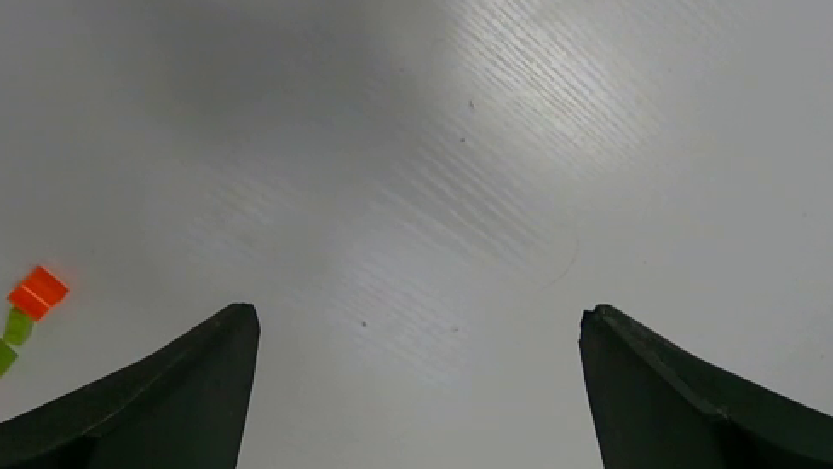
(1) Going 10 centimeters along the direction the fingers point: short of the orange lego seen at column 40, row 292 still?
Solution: No.
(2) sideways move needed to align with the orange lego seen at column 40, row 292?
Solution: 16 centimeters to the left.
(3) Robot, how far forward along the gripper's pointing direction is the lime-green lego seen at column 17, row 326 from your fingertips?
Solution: Roughly 7 centimeters.
